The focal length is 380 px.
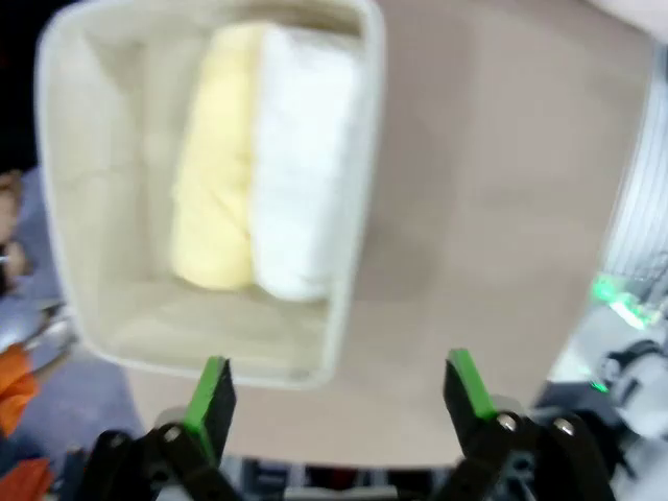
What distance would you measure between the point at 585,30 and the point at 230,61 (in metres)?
0.338

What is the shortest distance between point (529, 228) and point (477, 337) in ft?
0.485

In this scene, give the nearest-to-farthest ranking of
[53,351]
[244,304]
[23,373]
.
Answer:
[244,304], [23,373], [53,351]

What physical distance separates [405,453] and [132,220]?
50.3 centimetres

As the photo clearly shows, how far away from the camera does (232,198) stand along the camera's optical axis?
293 millimetres

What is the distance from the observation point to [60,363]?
1526mm

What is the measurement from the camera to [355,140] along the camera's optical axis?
8.11 inches

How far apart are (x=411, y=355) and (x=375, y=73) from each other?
0.345 metres

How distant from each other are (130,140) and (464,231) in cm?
33.9

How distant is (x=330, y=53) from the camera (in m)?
0.195

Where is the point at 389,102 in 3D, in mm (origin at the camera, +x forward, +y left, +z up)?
(319, -51, 138)

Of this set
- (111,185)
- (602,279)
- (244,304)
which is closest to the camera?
(111,185)

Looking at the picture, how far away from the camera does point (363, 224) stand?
0.373 meters

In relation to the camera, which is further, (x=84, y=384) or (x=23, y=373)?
(x=84, y=384)

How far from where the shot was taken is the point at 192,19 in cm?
23.2

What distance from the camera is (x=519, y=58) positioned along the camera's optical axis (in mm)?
291

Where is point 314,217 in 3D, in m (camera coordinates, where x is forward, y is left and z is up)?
(0.259, 0.013, 0.027)

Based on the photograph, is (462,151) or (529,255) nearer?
(462,151)

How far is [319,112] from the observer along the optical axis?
0.212 meters

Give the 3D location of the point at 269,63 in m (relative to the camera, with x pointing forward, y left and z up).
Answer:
(0.204, 0.038, 0.116)

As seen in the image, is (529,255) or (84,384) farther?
(84,384)

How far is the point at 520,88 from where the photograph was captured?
304 millimetres

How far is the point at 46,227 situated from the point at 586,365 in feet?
6.152
